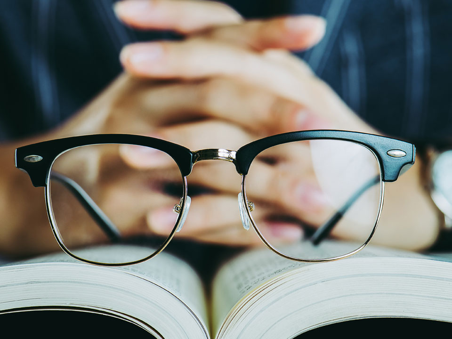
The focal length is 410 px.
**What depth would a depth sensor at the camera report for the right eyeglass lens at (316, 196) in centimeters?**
15.6

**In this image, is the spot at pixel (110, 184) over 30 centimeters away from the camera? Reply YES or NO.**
NO.

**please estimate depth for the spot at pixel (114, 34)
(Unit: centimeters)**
19.8

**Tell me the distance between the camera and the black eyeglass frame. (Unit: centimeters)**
14.0

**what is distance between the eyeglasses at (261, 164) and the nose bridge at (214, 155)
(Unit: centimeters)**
2.1

